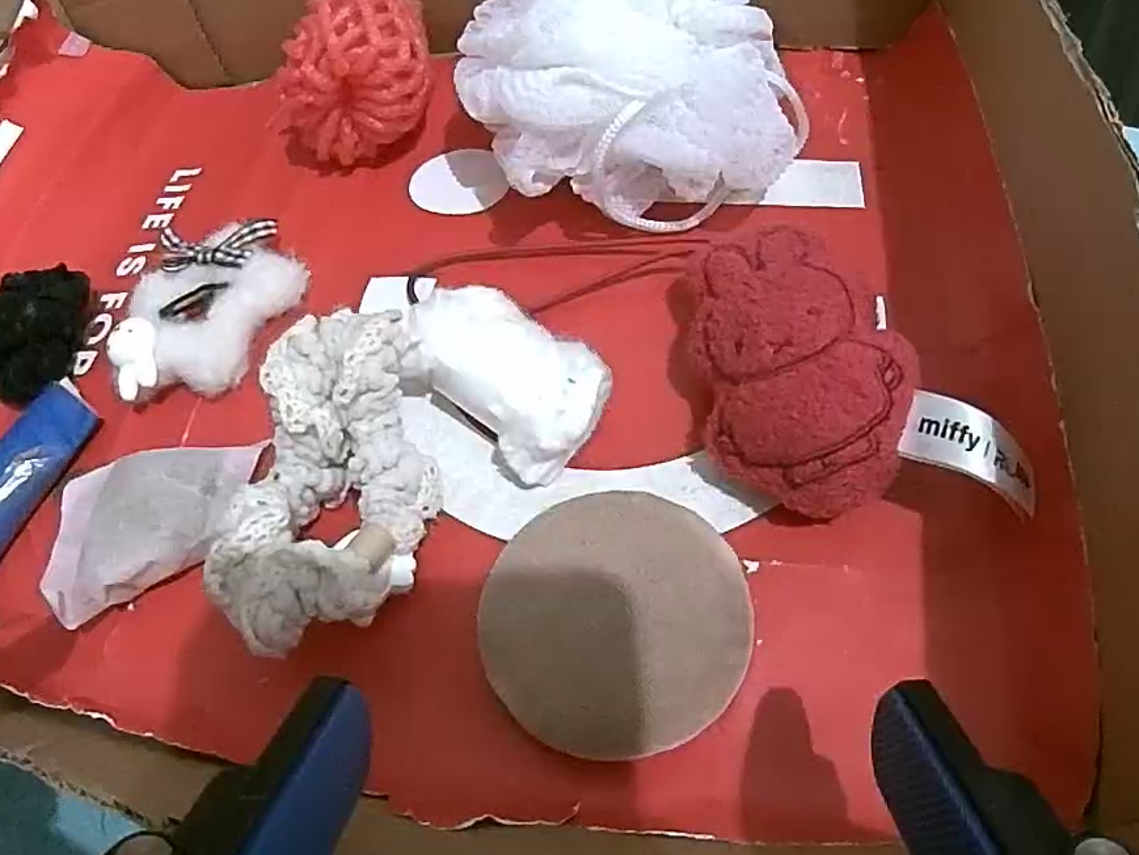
Which of the red knit toy near <357, 76> and the red bunny plush is at the front, depth-wise? the red bunny plush
Ignore everything else; how wide is the red bunny plush? Maybe 4.2 cm.
